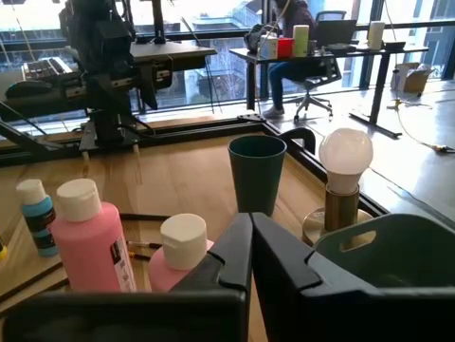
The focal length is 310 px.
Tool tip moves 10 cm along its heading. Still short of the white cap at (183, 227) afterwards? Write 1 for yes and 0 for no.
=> 0
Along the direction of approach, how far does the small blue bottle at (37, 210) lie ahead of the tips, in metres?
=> ~0.23 m
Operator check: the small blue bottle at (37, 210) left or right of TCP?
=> left
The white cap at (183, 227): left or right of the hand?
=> left
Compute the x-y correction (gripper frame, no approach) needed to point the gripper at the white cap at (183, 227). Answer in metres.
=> left 0.04 m / down 0.04 m
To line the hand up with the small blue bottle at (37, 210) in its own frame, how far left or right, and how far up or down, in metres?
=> left 0.24 m / down 0.12 m
